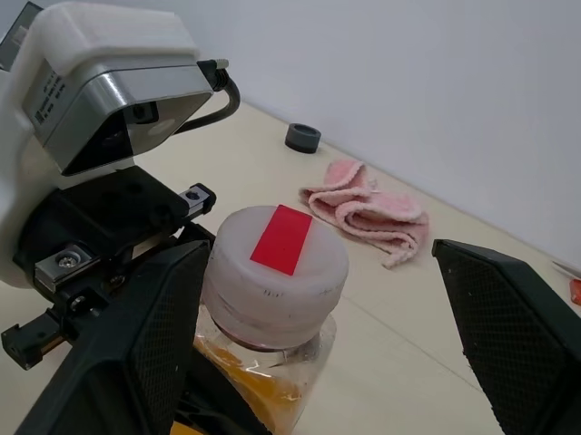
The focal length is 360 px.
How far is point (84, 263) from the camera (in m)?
0.110
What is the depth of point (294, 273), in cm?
9.4
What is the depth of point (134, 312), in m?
0.064
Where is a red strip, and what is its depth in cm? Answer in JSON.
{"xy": [278, 264], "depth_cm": 9.5}
